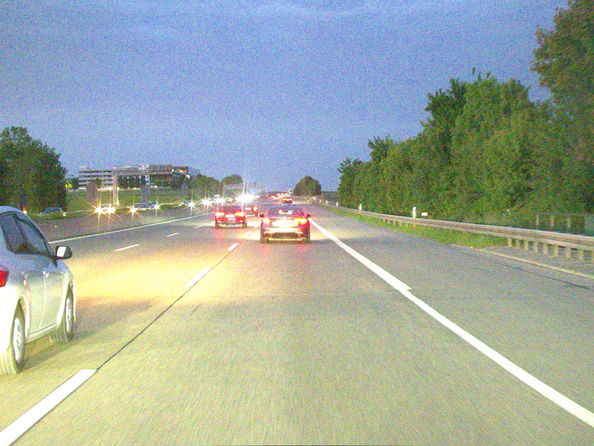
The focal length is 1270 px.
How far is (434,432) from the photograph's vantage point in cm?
844

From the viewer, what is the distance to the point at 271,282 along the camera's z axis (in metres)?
24.2

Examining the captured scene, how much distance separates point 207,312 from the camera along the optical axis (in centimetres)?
1770

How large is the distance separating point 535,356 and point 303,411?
3.99 m

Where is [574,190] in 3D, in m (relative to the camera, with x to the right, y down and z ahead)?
(9.83, -1.13, 45.00)

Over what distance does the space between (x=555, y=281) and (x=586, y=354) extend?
11.7 meters

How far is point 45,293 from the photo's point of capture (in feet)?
39.2

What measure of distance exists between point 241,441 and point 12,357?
3337 millimetres

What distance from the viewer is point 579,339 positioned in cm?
1414

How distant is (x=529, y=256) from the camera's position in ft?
108

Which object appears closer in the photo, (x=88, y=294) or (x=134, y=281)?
(x=88, y=294)

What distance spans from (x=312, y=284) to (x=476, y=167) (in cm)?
4340

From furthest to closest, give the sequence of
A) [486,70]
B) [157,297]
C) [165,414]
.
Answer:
[486,70] > [157,297] > [165,414]

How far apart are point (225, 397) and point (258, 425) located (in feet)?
3.84

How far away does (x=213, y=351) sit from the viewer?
13016mm

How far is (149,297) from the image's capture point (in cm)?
1994

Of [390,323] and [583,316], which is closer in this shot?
[390,323]

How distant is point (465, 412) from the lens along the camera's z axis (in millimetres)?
9228

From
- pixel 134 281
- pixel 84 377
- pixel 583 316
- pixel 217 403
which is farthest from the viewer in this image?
pixel 134 281

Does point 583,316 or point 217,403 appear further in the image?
point 583,316

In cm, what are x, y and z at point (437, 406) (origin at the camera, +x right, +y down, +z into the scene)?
(106, 137, 959)

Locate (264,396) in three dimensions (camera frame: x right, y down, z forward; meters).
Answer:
(-0.26, 1.36, 10.04)

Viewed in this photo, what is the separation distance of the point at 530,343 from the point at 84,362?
4.83 metres
